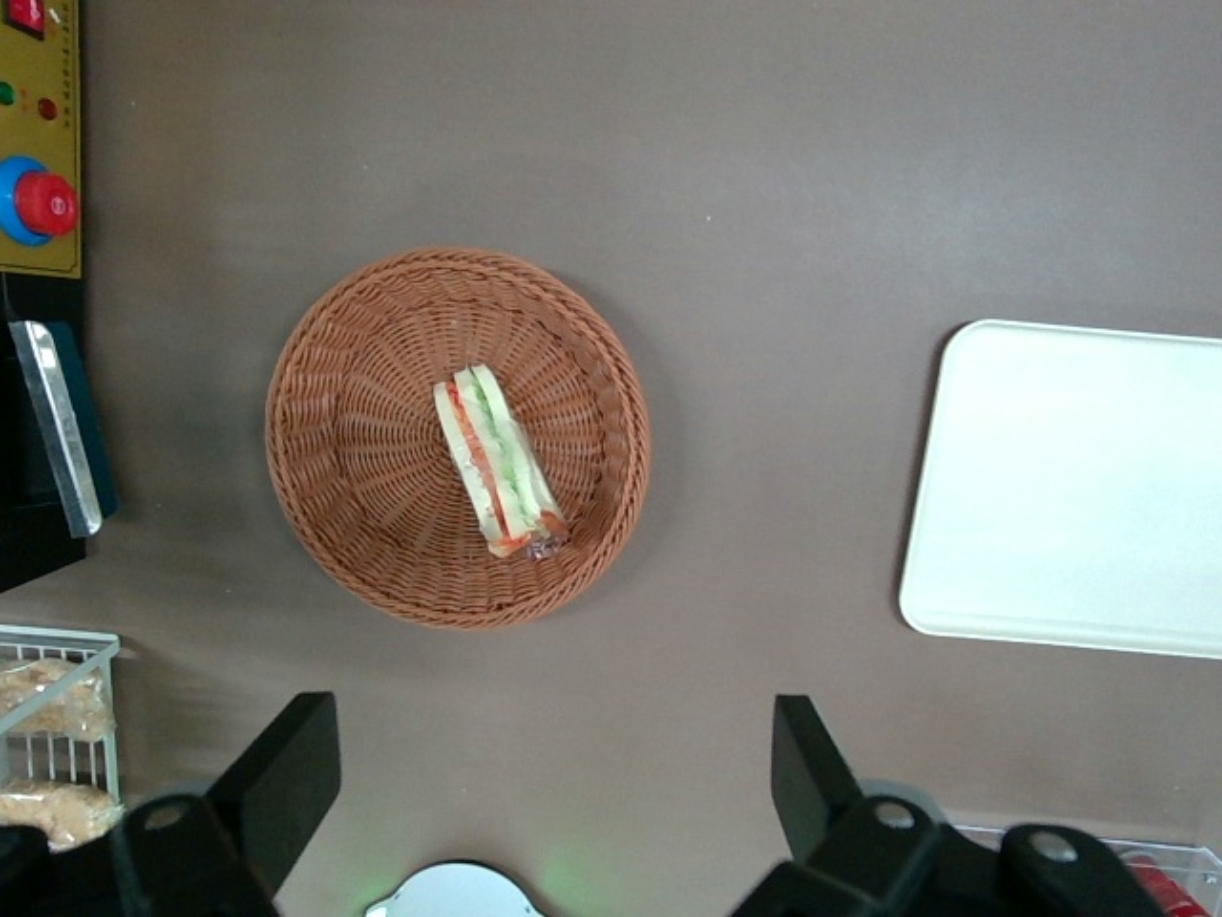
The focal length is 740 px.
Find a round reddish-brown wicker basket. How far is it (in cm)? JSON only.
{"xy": [354, 461], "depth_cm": 60.6}
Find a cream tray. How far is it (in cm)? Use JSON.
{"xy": [1070, 488], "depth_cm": 60.3}
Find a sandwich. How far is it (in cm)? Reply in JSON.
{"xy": [495, 465], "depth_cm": 52.0}
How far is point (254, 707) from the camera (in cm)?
67.1
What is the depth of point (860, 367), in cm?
58.8
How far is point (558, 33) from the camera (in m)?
0.539
